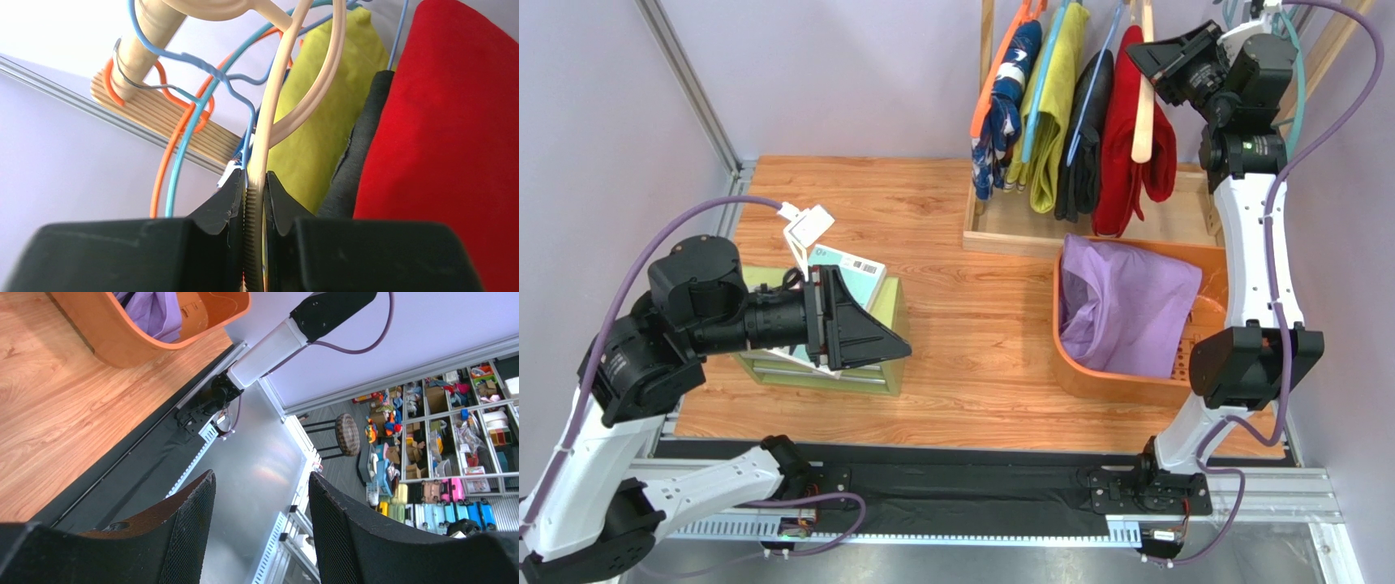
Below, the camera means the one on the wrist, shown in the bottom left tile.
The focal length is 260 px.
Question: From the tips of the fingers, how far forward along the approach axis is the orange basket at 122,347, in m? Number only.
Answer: 0.321

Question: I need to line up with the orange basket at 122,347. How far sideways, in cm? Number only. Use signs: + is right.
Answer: -24.1

